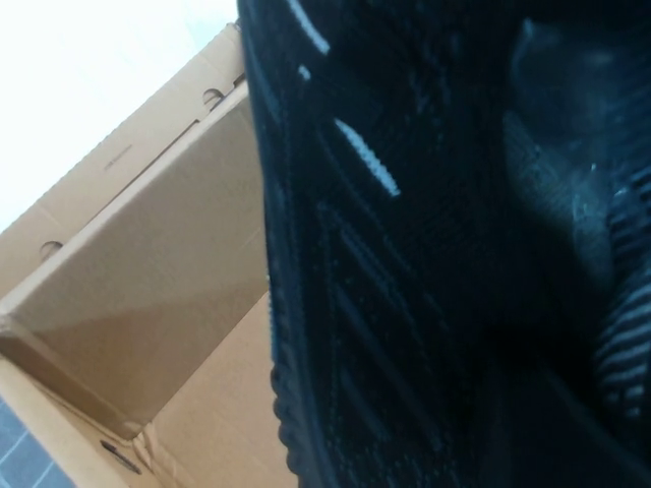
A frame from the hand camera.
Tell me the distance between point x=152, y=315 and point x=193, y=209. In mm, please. 64 millimetres.
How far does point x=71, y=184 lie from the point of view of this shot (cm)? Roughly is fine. 49 centimetres.
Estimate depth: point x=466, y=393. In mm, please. 153 millimetres.
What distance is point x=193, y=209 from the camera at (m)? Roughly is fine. 0.34 metres.
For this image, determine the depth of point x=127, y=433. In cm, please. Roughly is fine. 36 centimetres.
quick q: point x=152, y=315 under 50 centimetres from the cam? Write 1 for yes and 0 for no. 1
